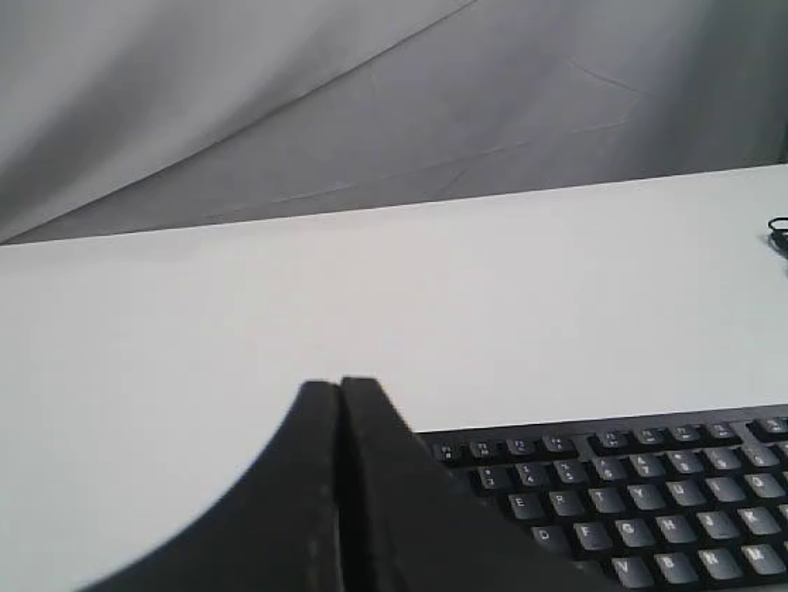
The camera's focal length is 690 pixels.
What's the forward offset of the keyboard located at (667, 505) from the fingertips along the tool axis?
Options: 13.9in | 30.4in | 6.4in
6.4in
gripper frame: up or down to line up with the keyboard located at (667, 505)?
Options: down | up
down
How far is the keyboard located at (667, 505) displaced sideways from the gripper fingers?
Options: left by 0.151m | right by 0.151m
right by 0.151m
